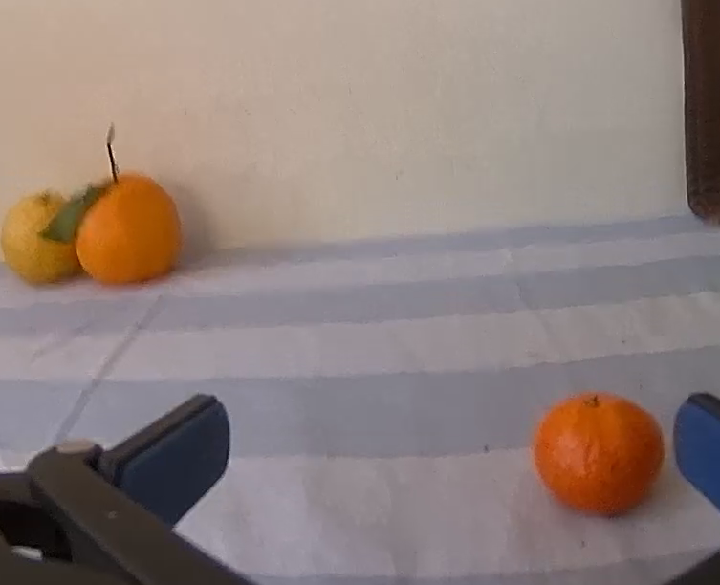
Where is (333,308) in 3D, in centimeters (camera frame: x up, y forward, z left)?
(-0.9, 39.3, 1.5)

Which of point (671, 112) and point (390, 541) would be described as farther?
point (671, 112)

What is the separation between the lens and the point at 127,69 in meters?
0.523

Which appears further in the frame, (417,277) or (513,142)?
(513,142)

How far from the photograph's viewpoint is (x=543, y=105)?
1.650 ft

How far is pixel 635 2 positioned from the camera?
465mm

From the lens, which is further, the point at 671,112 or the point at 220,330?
the point at 671,112

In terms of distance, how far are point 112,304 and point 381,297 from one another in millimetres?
180

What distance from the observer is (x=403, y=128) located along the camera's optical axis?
52.0 centimetres

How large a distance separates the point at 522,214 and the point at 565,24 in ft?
0.489

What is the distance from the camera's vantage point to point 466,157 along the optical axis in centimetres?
52.3

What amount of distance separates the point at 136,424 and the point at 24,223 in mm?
269

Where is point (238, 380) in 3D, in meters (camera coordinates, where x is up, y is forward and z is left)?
(-0.040, 0.320, 0.055)

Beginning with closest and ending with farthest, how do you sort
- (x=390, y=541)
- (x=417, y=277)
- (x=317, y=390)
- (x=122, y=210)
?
(x=390, y=541), (x=317, y=390), (x=417, y=277), (x=122, y=210)

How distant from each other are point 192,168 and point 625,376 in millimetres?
387

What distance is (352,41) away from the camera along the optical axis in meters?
0.499

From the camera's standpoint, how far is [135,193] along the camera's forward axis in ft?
1.566

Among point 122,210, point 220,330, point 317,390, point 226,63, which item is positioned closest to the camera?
point 317,390

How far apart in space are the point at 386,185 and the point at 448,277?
14.0cm

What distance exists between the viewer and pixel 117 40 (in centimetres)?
51.4

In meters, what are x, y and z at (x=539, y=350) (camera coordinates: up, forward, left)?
(-0.026, 0.310, -0.080)

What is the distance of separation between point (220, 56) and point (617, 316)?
0.352 meters

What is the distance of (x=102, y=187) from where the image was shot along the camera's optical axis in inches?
18.68
